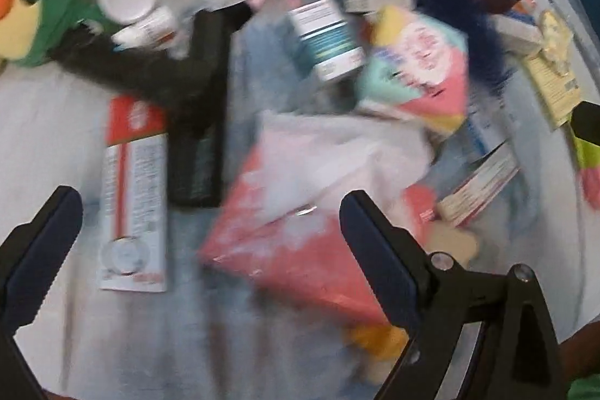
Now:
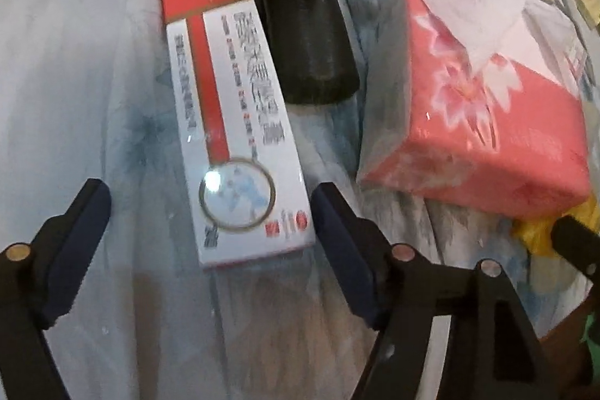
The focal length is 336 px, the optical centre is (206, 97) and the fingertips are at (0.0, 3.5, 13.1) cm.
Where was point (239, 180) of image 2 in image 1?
[128, 247]
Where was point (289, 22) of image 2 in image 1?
[177, 157]
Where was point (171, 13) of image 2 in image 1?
[110, 139]
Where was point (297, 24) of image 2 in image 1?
[180, 160]
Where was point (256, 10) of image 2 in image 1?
[164, 143]
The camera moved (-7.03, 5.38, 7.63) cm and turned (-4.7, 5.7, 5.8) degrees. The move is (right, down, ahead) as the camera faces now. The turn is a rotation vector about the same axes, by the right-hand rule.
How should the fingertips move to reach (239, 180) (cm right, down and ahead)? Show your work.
In image 1: (128, 247)
Lens distortion: too large to triangulate
Depth ≈ 11.1 cm
Right of the camera = (x − centre x) × depth ÷ focal length = (239 − 206) × 11.1 ÷ 336 = 1.1 cm
Down from the camera = (y − centre y) × depth ÷ focal length = (180 − 97) × 11.1 ÷ 336 = 2.7 cm
From the fingertips = (right, down, depth) − fingertips = (1.1, 2.7, 11.1) − (0.0, 3.5, 13.1) = (1.1, -0.8, -2.0) cm
Would the fingertips close on that exact spot? maybe
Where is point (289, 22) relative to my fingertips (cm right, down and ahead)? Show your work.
In image 1: (177, 157)
Lens distortion: small
Without the rotation = (177, 157) rotated by (4.7, -5.7, -5.8) degrees = (148, 134)
Shift in x = 148 − 289 = -141 px
Pixels from centre = 148 − 206 = -58 px
Depth = (focal length × move right − pixels from centre × move ahead) ÷ shift = (336 × (-7.03) − (-58) × 7.63) ÷ (-141) = (-2362.08 − (-442.54)) ÷ (-141) = -1919.54 ÷ (-141) = 13.6 cm
Right of the camera ≈ 3.5 cm
Down from the camera ≈ -3.2 cm
From the fingertips = (right, down, depth) − fingertips = (3.5, -3.2, 13.6) − (0.0, 3.5, 13.1) = (3.5, -6.7, 0.5) cm
Would the fingertips close on that exact spot? no
